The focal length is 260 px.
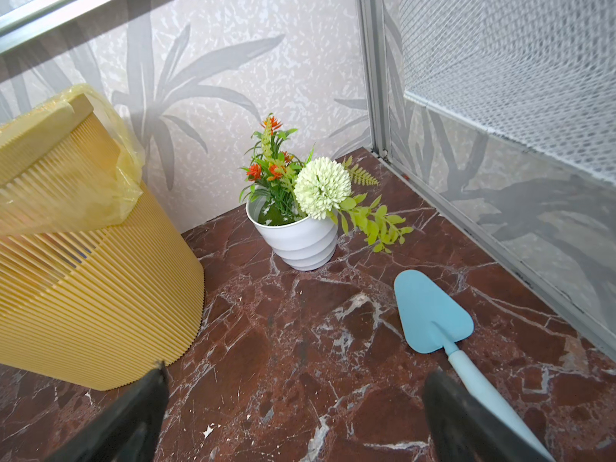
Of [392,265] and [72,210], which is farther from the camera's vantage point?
[392,265]

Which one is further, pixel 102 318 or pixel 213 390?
pixel 213 390

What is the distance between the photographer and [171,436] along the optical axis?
0.995 feet

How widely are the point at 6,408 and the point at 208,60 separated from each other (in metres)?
0.64

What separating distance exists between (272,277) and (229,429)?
19.7cm

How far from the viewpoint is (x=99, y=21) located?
371mm

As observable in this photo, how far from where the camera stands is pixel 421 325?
309 millimetres

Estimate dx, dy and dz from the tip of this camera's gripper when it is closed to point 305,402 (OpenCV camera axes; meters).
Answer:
(0.004, 0.130, 0.199)

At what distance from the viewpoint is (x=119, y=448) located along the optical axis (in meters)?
0.07

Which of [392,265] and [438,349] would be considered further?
[392,265]

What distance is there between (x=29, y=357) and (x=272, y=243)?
0.29m

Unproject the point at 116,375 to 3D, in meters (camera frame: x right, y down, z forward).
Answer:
(-0.259, 0.183, 0.335)

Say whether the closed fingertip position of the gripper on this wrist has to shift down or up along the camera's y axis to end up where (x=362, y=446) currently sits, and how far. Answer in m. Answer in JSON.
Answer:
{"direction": "down", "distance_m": 0.145}

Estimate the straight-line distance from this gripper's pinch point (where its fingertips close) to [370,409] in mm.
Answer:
229

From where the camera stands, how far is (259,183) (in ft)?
1.16

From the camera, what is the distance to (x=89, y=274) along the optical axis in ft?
0.80

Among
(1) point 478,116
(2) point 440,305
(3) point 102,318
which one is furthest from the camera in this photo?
(2) point 440,305

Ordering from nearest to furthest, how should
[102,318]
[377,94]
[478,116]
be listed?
[478,116] → [102,318] → [377,94]

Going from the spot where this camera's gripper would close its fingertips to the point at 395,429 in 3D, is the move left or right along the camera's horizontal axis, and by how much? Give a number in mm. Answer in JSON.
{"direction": "right", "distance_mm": 92}

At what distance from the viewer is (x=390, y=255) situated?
1.287ft

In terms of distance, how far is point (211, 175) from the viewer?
55.8cm

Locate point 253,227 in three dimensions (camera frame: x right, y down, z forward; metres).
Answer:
(-0.112, -0.006, 0.522)

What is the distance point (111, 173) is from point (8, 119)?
322 mm

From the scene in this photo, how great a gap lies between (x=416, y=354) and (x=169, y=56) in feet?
1.80

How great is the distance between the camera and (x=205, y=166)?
0.54m

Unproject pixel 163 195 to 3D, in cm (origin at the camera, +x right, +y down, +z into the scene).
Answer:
(-31.5, -7.3, 54.8)

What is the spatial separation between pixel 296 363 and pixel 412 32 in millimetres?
480
